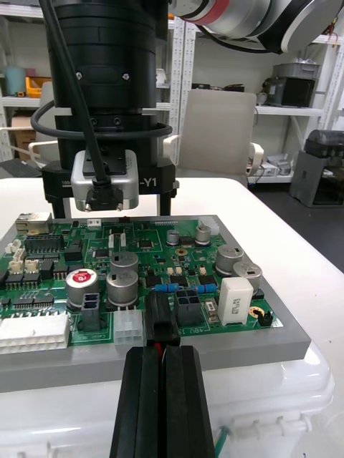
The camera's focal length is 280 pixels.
How broad is the white relay block @ x=236, y=298?
0.015 m
Which sits further from the lens, the green circuit board @ x=159, y=258 or the white relay block @ x=236, y=298?
the green circuit board
Actual length of the white relay block @ x=236, y=298, please.
0.024 m
